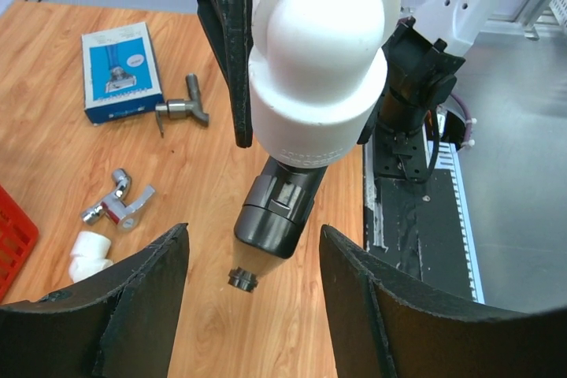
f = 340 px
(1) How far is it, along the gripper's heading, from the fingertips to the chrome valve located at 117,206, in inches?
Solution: 6.6 in
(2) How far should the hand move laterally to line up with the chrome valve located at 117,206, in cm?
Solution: left 17.0 cm
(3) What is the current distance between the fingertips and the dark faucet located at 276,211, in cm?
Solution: 2.8 cm
